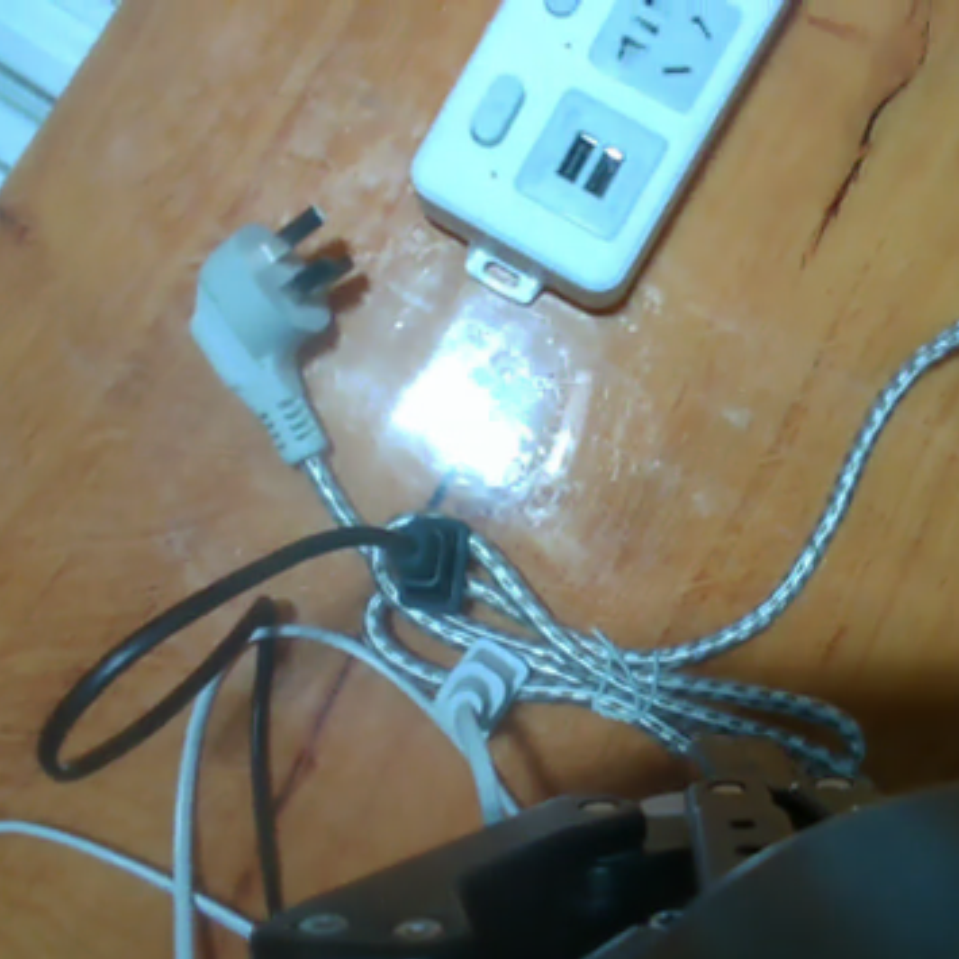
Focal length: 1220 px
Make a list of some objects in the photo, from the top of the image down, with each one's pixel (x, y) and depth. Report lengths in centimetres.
- white power strip: [560, 152]; 34.8 cm
- black cable: [263, 803]; 37.3 cm

